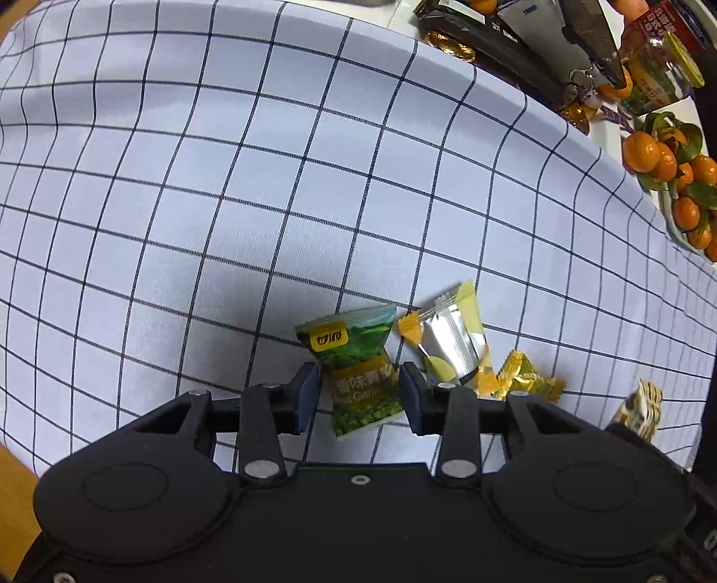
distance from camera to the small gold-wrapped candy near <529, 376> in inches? around 7.7 inches
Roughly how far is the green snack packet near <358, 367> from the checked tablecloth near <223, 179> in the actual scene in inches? around 5.2 inches
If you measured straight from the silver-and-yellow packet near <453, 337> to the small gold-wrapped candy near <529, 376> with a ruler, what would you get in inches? around 2.7 inches
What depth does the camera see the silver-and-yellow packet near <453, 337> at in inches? around 7.2 inches
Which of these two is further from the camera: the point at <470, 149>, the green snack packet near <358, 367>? the point at <470, 149>
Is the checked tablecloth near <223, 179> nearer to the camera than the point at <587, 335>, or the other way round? the checked tablecloth near <223, 179>
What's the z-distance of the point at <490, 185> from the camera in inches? around 8.2 inches
